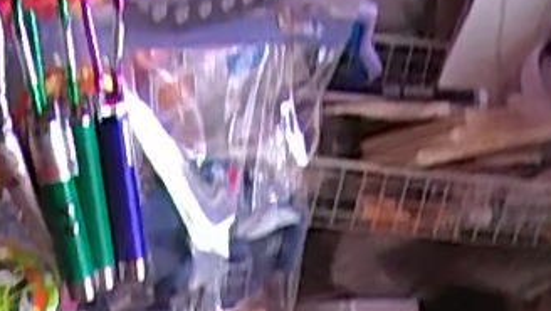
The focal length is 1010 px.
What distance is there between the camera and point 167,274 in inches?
16.36

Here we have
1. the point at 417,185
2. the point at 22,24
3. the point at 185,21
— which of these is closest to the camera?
the point at 22,24

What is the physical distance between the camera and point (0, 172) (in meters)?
0.344

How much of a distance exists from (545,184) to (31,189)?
1.133ft

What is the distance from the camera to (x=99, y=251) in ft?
1.185

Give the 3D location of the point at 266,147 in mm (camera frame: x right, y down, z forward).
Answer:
(-4, -4, 431)

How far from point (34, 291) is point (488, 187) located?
30.9 centimetres

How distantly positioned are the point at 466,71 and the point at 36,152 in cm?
37.0

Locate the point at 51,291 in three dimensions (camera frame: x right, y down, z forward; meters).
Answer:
(-0.082, 0.050, 0.362)

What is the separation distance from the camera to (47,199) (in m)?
0.349

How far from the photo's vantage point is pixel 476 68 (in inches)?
25.25

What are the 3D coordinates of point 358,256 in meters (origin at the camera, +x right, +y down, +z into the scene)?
(0.051, 0.062, 0.623)

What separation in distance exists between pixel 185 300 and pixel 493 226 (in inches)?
10.11

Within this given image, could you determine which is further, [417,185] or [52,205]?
[417,185]

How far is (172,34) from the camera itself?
0.388 meters

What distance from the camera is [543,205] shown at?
1.960 ft

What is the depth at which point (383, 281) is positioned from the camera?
0.652m

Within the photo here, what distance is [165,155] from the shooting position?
0.480 metres

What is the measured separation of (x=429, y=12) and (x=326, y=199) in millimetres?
177

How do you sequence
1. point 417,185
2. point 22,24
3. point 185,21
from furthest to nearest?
point 417,185, point 185,21, point 22,24

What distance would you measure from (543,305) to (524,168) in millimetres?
99

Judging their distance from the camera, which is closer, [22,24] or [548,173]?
[22,24]
